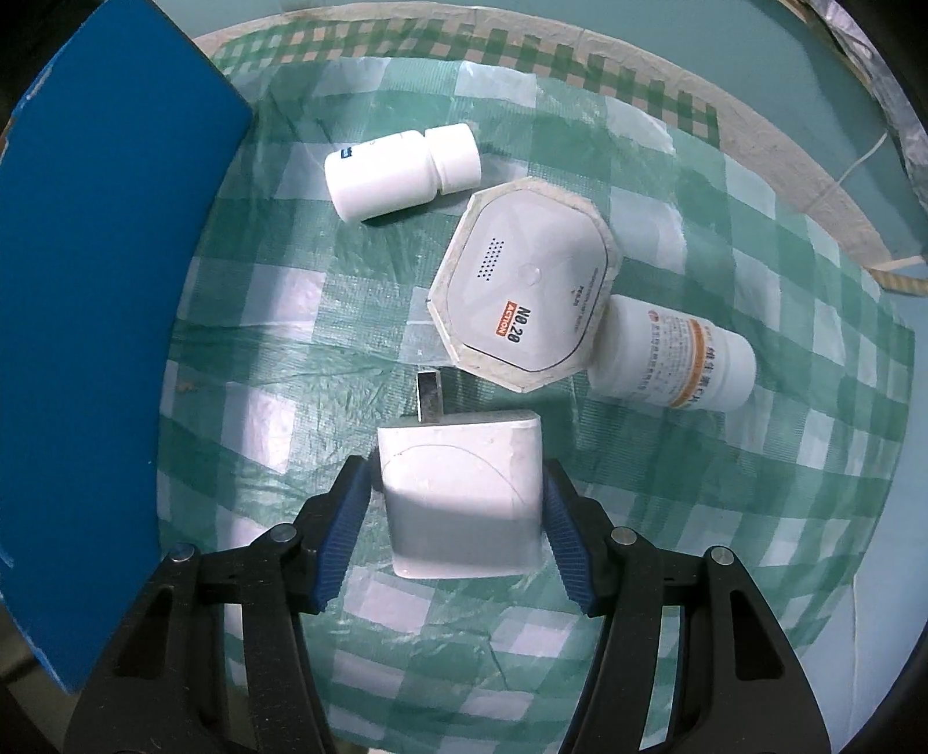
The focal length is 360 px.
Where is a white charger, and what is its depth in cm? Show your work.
Position in the image: (462, 477)
Edge pixels: (382, 476), (541, 471)
Size in pixels = sqrt((541 - 382)^2 + (476 - 471)^2) = 159 px
Real size ≈ 4.6 cm
Distance from the camera = focal length * real size / size in pixels = 360 * 4.6 / 159 = 10.4 cm
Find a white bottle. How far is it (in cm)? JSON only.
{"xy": [398, 171], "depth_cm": 9.9}
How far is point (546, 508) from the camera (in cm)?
10.1
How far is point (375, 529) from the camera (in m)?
0.13
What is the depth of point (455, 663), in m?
0.13
